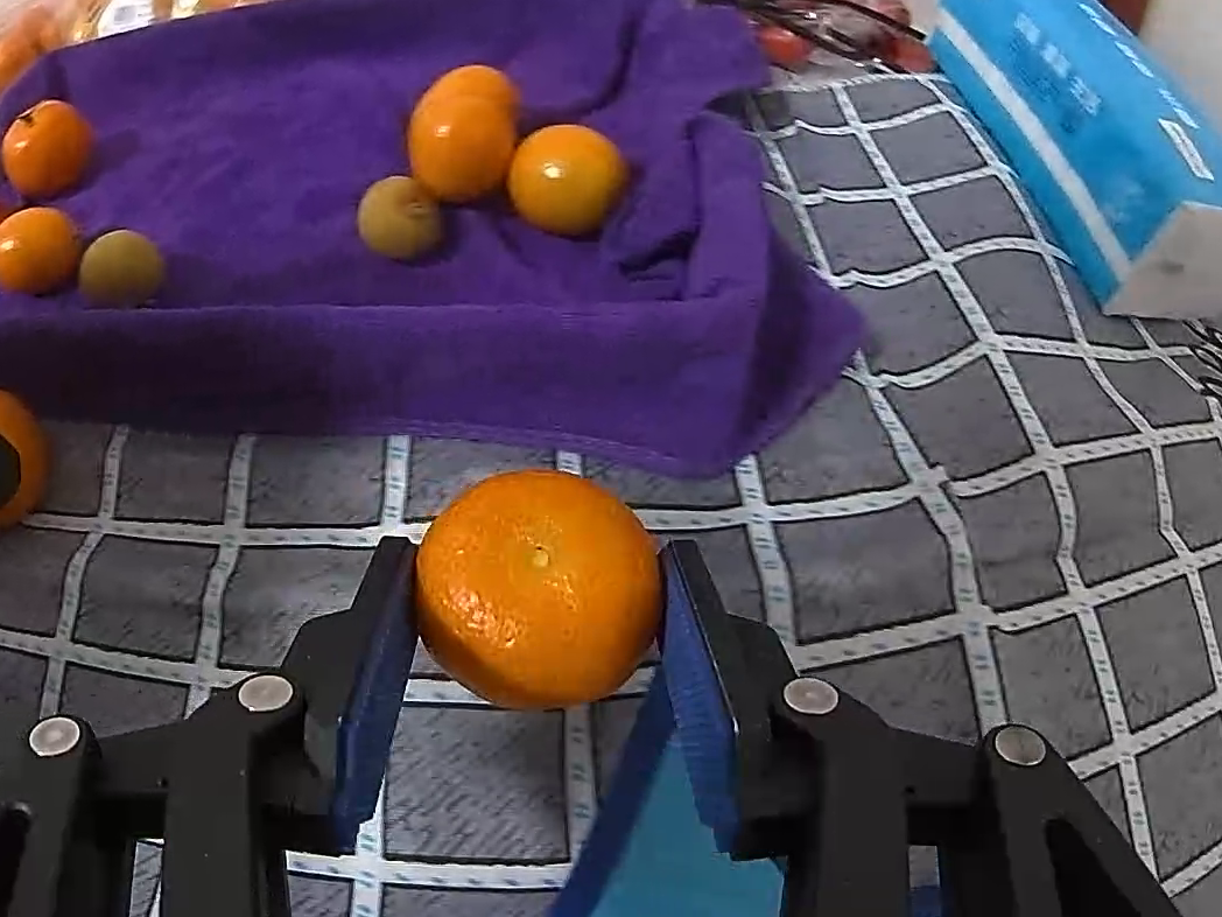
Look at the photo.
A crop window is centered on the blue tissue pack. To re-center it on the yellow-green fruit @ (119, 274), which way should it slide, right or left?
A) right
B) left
B) left
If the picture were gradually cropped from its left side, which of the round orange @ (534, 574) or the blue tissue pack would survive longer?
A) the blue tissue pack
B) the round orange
A) the blue tissue pack
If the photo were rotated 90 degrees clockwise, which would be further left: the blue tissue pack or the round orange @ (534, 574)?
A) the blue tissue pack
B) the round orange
B) the round orange
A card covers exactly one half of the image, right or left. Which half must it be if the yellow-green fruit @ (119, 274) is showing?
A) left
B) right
B) right
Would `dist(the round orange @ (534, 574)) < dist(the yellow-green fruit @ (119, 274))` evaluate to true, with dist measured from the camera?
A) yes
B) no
A) yes
